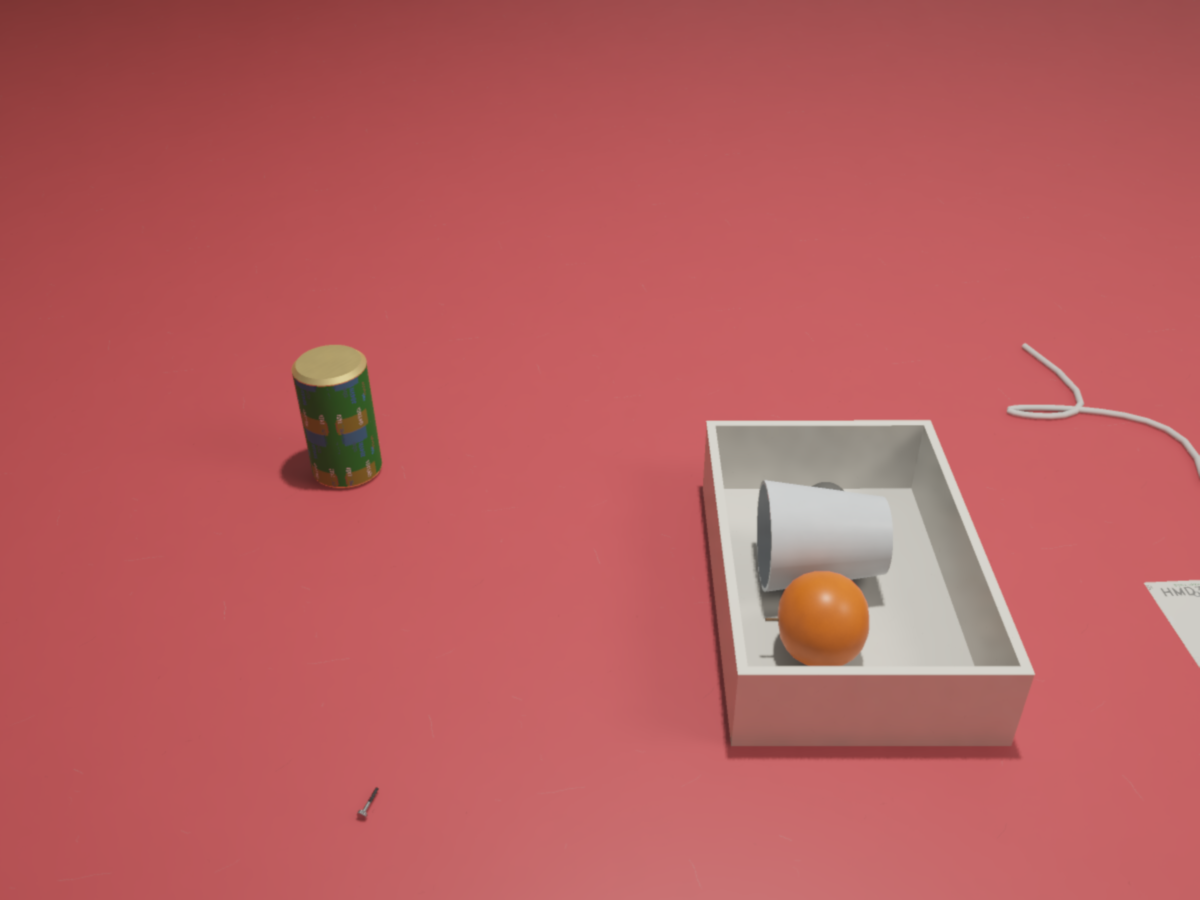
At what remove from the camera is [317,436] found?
3.261ft

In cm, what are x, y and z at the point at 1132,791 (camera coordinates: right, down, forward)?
(36.6, 23.4, 75.4)

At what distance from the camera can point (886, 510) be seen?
0.874m

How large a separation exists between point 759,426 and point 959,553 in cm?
20.5

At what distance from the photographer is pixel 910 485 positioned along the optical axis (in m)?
1.017

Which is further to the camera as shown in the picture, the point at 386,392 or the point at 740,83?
the point at 740,83

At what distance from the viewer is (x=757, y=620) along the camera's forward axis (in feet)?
2.900

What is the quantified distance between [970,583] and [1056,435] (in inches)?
12.36

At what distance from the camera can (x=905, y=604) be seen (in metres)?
0.897

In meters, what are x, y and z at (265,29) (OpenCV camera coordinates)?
(-0.691, -0.868, 2.267)

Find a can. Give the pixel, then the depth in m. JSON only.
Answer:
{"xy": [337, 415], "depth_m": 0.978}

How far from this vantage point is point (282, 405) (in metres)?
1.145

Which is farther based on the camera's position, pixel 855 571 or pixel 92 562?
pixel 92 562

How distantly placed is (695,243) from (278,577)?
2.466ft

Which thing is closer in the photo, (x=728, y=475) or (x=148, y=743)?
(x=148, y=743)

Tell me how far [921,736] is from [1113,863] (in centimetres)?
14.0

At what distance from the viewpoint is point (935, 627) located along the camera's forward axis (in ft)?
2.874

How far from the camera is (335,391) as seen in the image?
964 millimetres
